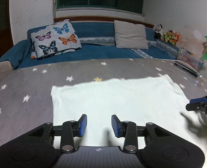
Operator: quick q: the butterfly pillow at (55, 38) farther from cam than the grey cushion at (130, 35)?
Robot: no
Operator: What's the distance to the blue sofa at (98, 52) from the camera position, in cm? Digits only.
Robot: 136.0
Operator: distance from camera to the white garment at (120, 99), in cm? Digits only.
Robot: 26.0
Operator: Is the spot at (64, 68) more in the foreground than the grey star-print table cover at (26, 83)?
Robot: no
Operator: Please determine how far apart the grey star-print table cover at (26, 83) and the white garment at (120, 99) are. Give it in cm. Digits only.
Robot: 29.0
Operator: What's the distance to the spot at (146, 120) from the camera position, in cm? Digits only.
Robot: 21.2
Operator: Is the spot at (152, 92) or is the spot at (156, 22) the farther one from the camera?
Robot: spot at (156, 22)
